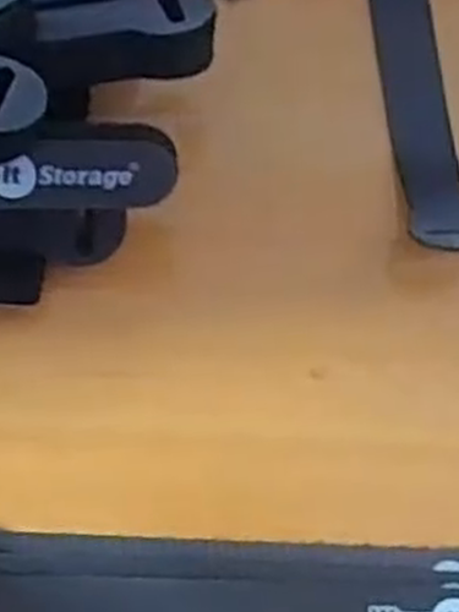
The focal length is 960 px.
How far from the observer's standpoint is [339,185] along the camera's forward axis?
32.1 cm

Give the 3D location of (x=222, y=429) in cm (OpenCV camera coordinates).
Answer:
(-0.2, 3.9, 29.9)

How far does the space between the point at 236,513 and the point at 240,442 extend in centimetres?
2.2

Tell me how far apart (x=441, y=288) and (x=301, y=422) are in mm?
62

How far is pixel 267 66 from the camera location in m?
0.333

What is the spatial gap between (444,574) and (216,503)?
7.1 cm

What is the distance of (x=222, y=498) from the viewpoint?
0.293 metres

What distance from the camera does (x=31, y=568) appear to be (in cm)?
28.0

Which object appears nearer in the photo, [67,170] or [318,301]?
[67,170]

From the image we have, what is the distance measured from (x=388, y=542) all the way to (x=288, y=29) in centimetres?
17.4

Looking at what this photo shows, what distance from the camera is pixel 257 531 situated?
0.291 meters

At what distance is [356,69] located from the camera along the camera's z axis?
1.100 feet

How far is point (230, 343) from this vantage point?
1.008 ft

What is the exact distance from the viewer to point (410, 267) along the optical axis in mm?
314

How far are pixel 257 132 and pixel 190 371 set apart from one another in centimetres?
8.3

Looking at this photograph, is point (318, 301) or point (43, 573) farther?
point (318, 301)

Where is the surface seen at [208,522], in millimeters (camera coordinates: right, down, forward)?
(-6, 66, 291)

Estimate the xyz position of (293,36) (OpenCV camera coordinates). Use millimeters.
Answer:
(21, -91, 337)

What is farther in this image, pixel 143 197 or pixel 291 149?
pixel 291 149

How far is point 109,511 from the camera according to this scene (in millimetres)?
290

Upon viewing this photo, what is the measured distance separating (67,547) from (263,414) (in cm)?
7.4
